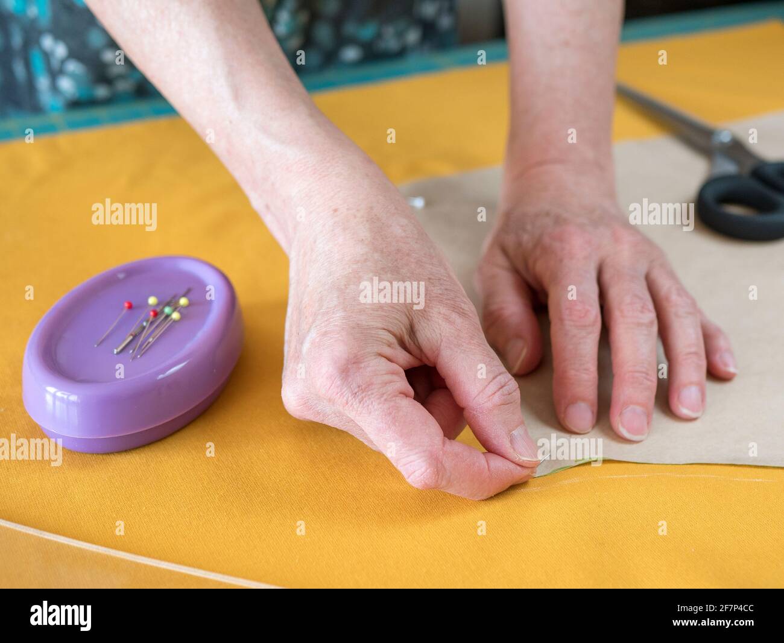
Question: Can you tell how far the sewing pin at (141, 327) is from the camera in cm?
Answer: 46.7

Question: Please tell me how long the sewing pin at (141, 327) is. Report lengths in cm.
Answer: 3.9

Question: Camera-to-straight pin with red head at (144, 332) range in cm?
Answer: 46.5

